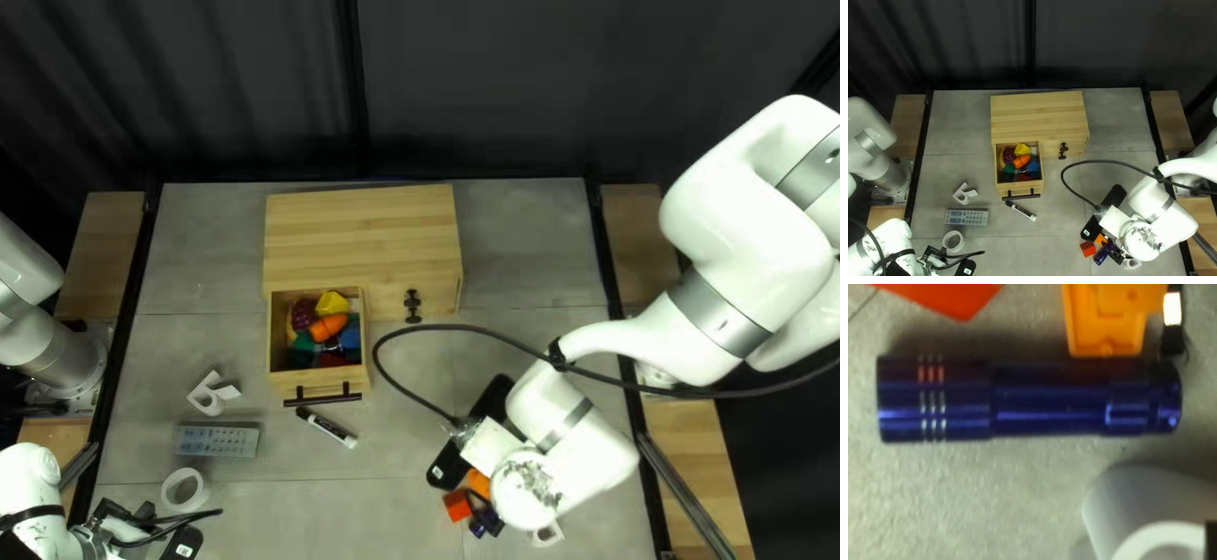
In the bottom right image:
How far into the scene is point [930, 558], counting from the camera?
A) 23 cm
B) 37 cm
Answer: A
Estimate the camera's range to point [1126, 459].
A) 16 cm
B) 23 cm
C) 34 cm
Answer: B
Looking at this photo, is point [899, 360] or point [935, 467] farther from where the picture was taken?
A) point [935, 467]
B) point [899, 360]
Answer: A
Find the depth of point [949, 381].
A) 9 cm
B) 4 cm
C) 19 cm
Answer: C
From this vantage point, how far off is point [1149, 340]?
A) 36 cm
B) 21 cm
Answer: B
